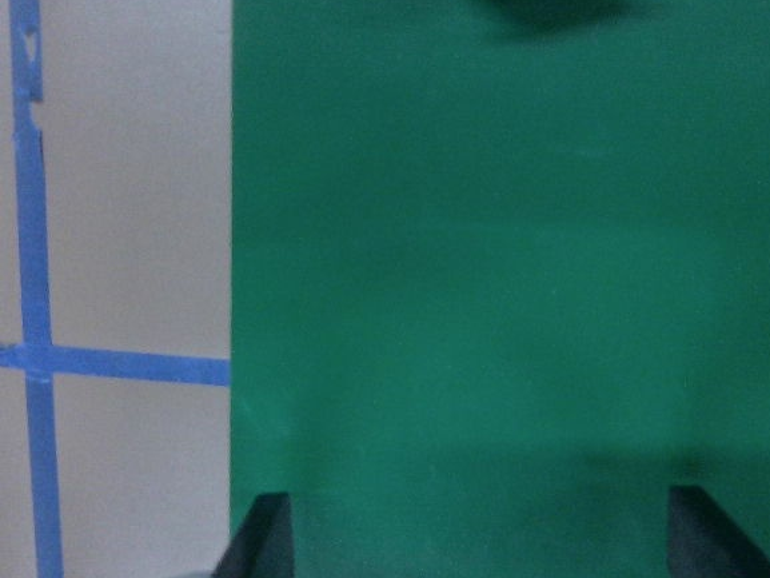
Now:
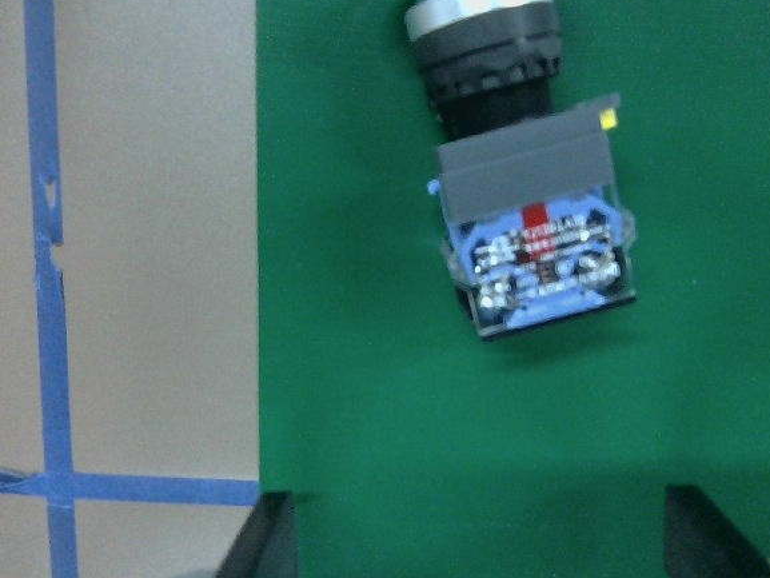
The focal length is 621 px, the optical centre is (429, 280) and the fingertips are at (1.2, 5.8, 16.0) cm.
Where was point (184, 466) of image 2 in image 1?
[166, 343]
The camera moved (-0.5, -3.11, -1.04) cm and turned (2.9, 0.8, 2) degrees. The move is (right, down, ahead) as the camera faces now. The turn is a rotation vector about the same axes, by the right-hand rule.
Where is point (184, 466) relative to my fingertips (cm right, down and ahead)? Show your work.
Match in image 1: (166, 343)
Lens distortion: small
Corrected for the turn = (166, 343) rotated by (-2.9, -0.8, -2) degrees = (157, 385)
Parallax in y = 385 - 466 = -81 px
Pixels from centre = 385 - 280 = 105 px
Depth = (focal length * move down - pixels from centre * move ahead) / parallax = (621 * (-3.11) - 105 * (-1.04)) / (-81) = (-1931.31 - (-109.2)) / (-81) = -1822.11 / (-81) = 22.5 cm
Right of the camera = (x - centre x) * depth / focal length = (184 - 429) * 22.5 / 621 = -8.9 cm
Down from the camera = (y - centre y) * depth / focal length = (466 - 280) * 22.5 / 621 = 6.7 cm
Offset = (right, down, depth) - fingertips = (-8.9, 6.7, 22.5) - (1.2, 5.8, 16.0) = (-10.1, 0.9, 6.5) cm
Would the fingertips close on that exact spot? no
